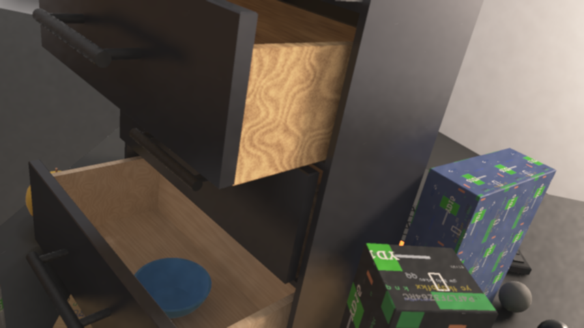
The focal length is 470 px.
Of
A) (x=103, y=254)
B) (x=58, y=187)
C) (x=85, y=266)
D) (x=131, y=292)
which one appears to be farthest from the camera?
(x=58, y=187)

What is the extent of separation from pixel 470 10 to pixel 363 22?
0.137 meters

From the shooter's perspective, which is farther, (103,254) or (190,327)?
(190,327)

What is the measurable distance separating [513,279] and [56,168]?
0.646 metres

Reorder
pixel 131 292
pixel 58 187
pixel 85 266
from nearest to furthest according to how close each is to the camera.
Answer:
pixel 131 292 < pixel 85 266 < pixel 58 187

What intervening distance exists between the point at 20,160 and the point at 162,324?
2449 millimetres

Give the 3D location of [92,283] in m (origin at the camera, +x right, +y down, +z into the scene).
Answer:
(-0.187, 0.112, 0.439)

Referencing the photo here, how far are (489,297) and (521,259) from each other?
0.137 meters

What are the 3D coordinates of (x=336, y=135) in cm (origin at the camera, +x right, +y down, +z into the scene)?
(3.2, -2.1, 33.8)

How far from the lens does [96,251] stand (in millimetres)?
412

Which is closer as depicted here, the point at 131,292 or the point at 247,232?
the point at 131,292

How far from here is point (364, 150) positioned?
14.55 inches

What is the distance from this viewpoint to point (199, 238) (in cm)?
59.5

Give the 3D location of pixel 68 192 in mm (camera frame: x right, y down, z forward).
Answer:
(-266, 34, 557)

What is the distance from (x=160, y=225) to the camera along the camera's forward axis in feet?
2.070

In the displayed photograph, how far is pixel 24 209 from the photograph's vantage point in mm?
628

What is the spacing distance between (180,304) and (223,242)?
8.6cm

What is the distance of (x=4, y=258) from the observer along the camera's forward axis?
54.2cm

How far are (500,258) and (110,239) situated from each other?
47.5 centimetres

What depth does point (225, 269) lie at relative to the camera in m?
0.564

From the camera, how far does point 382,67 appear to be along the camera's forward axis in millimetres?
337

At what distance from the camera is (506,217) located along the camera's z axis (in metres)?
0.501
